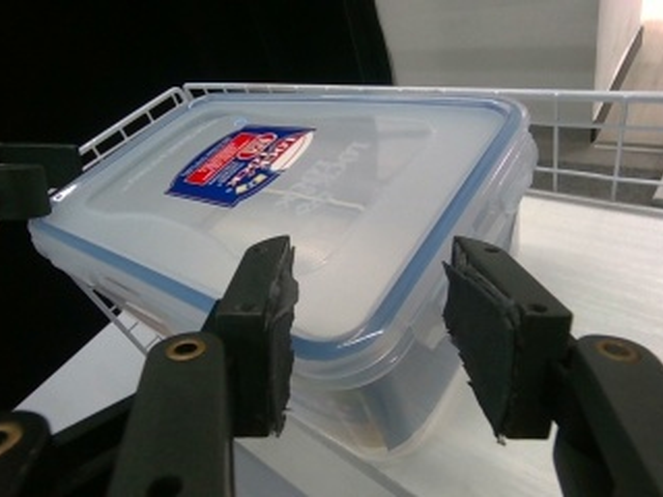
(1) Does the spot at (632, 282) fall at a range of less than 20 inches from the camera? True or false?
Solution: true
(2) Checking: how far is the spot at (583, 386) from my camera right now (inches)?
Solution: 2.6
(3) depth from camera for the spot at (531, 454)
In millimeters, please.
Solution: 304
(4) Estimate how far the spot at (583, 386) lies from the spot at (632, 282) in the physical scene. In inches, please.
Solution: 15.5
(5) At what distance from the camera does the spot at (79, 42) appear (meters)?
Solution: 1.053
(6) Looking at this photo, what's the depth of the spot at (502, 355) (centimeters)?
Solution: 7.8
